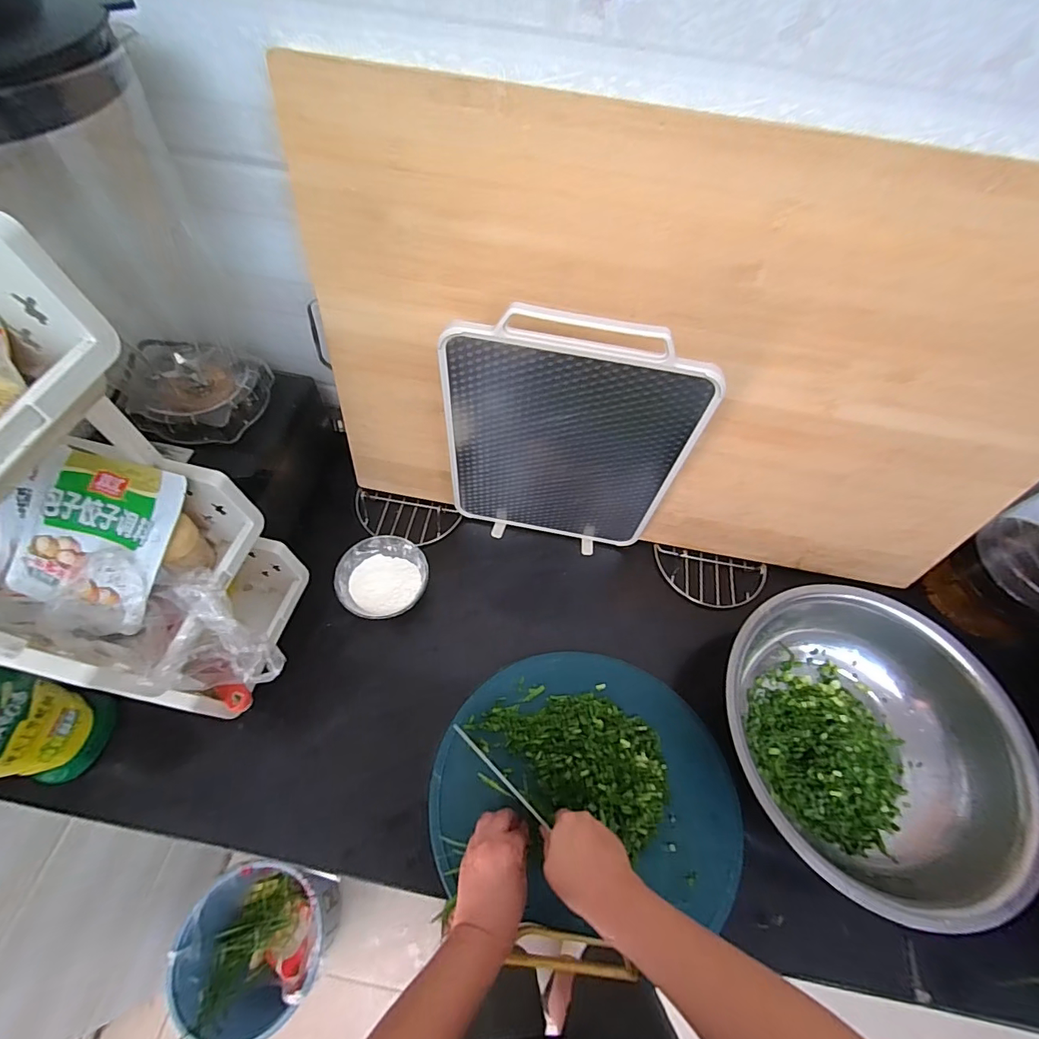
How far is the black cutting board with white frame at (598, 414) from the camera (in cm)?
57.9
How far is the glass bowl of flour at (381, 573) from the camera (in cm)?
65.7
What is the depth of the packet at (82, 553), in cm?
42.3
